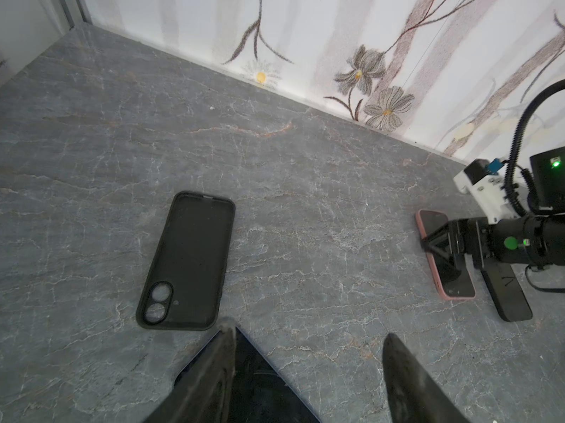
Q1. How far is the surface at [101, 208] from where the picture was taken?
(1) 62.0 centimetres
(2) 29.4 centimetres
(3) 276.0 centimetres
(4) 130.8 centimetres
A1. (2) 29.4 centimetres

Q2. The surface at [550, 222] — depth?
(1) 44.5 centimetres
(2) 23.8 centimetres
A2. (2) 23.8 centimetres

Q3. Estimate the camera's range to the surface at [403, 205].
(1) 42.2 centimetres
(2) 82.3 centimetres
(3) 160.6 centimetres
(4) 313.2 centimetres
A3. (1) 42.2 centimetres

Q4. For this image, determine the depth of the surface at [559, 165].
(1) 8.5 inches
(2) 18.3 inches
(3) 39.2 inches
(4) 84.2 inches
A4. (1) 8.5 inches

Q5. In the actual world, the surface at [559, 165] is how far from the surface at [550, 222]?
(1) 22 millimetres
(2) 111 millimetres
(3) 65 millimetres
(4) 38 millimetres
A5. (3) 65 millimetres

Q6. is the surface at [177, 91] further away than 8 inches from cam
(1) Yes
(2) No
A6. (1) Yes

